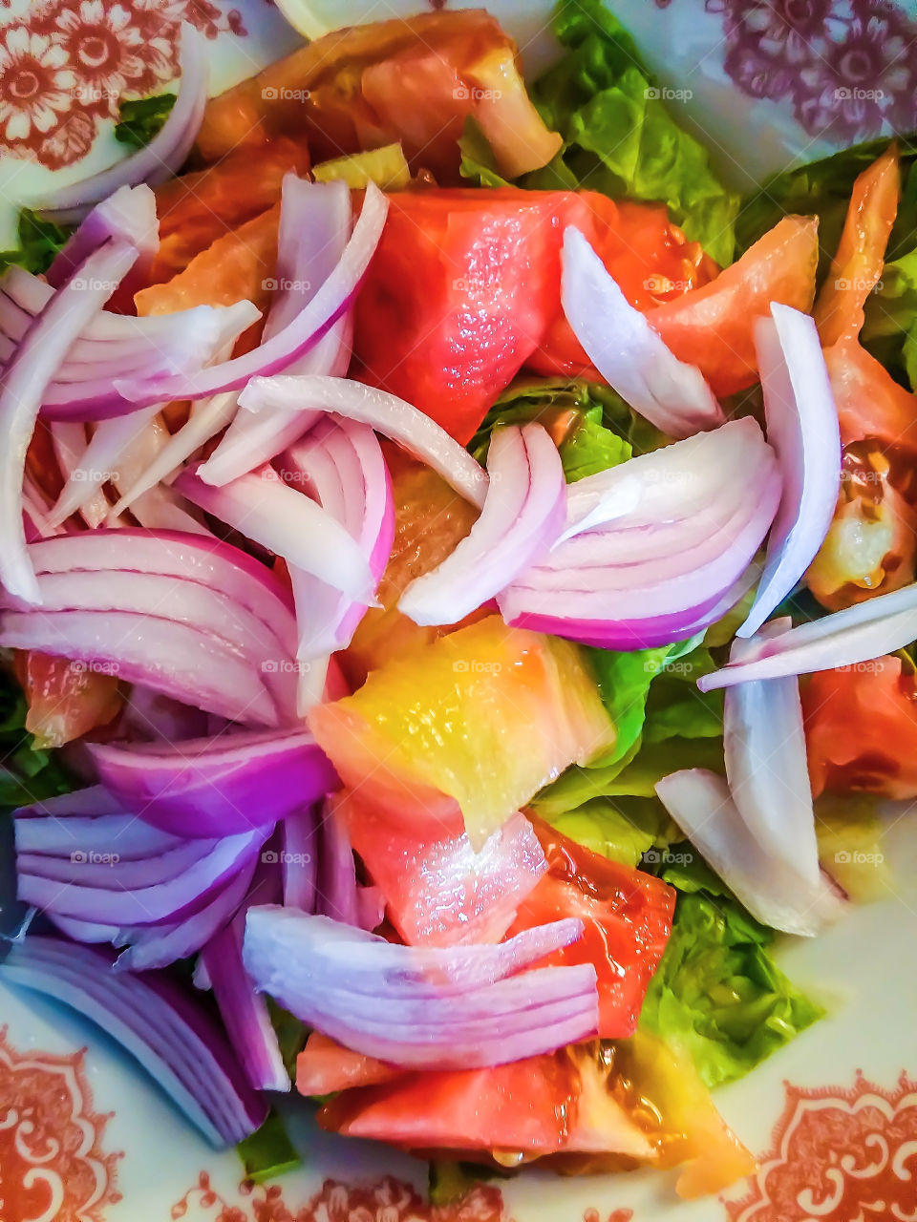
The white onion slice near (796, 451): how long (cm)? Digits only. 5
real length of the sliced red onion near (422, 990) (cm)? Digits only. 5
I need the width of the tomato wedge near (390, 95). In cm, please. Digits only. 2
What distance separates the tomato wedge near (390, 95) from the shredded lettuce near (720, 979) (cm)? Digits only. 14
